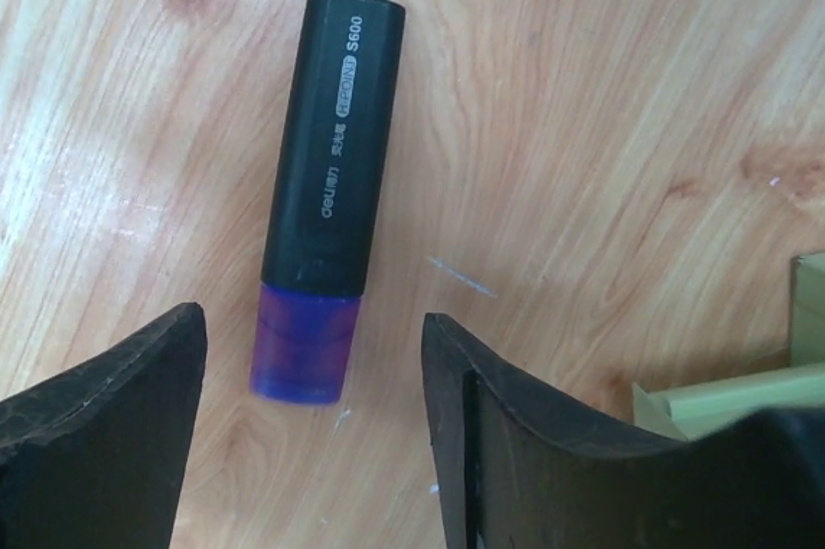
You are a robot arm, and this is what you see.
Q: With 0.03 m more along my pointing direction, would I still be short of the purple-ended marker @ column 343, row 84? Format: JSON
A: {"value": true}
